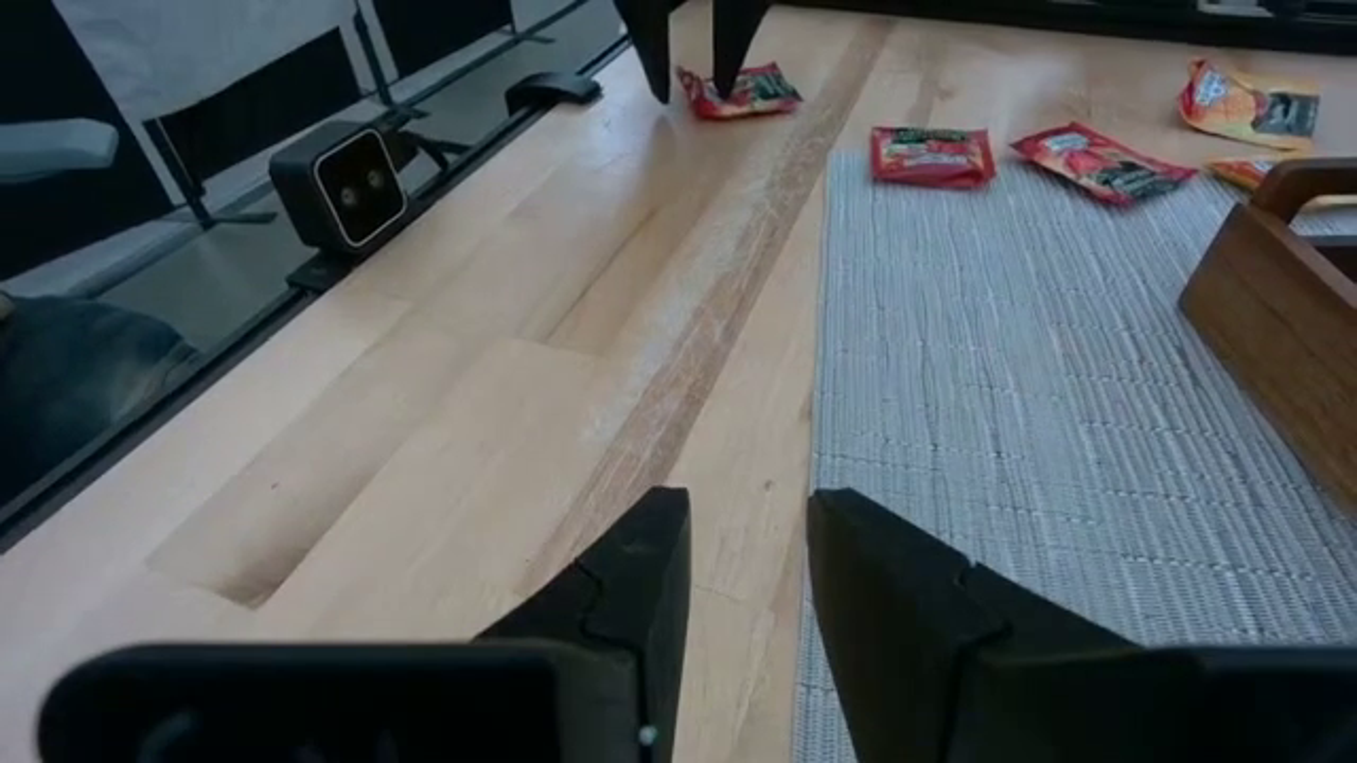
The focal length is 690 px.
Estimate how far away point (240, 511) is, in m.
0.228
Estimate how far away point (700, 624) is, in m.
0.197
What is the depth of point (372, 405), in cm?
26.1
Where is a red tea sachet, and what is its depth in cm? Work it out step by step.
Pixel: (766, 94)
Edge pixels: (689, 94), (797, 89)
Apparent size = √((797 − 689)² + (94 − 89)²) = 108 px
Real size ≈ 7.1 cm
Distance = focal length × real size / apparent size = 690 × 7.1 / 108 = 45.4 cm
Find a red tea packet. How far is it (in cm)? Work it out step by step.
Pixel: (1071, 149)
Edge pixels: (1029, 137), (1164, 192)
Apparent size = √((1164 − 1029)² + (192 − 137)²) = 146 px
Real size ≈ 7.4 cm
Distance = focal length × real size / apparent size = 690 × 7.4 / 146 = 35.0 cm
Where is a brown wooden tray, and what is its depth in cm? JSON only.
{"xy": [1269, 293], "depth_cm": 24.5}
